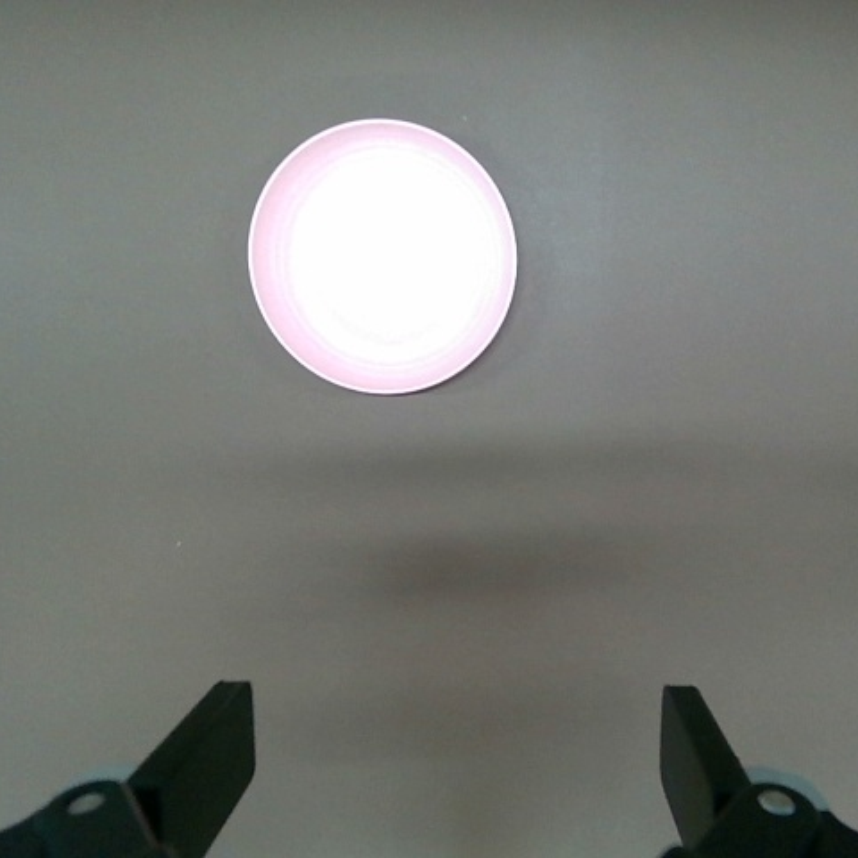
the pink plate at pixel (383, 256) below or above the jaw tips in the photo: Above.
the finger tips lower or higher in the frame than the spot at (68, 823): Higher.
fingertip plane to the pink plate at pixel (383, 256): 376 mm.
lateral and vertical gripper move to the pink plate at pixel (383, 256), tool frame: Left 82 mm and up 167 mm.
